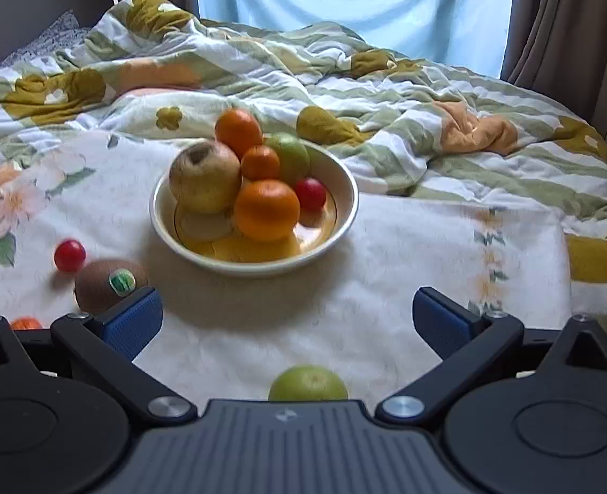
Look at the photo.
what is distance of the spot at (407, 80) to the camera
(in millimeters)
The spot at (407, 80) sits about 1005 millimeters away.
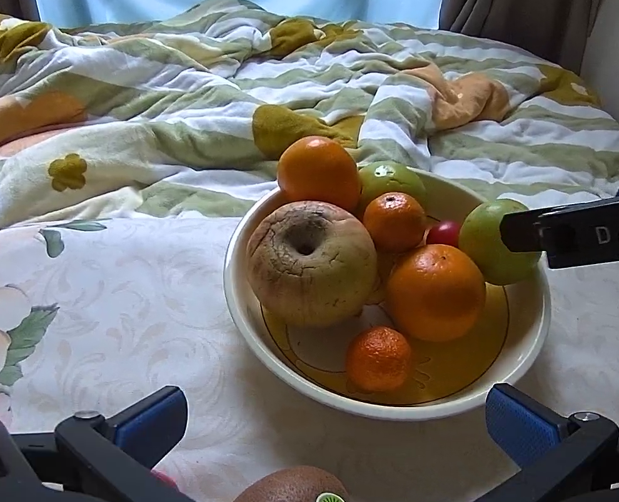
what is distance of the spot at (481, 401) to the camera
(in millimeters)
The spot at (481, 401) sits about 207 millimeters away.
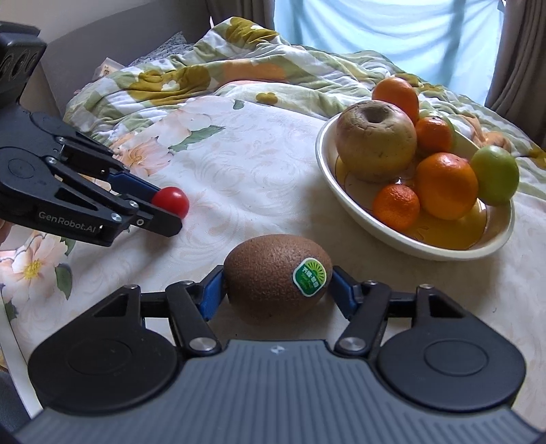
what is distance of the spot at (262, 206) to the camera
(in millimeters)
The spot at (262, 206) sits about 205 millimeters away.
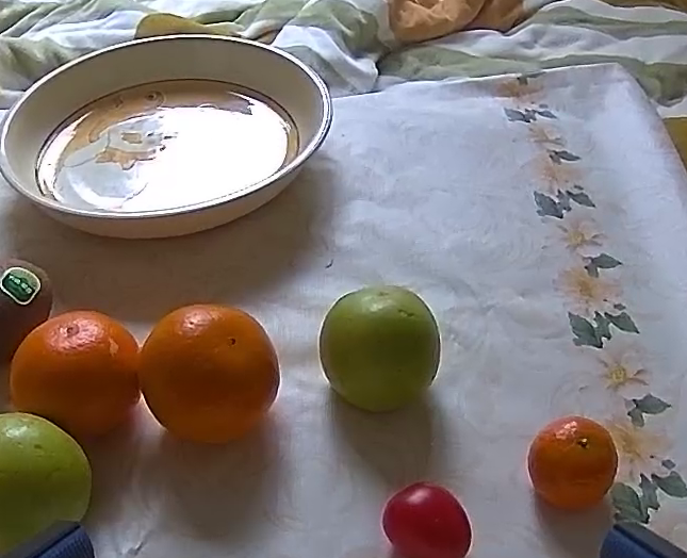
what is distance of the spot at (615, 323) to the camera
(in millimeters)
The spot at (615, 323) sits about 380 millimeters away.
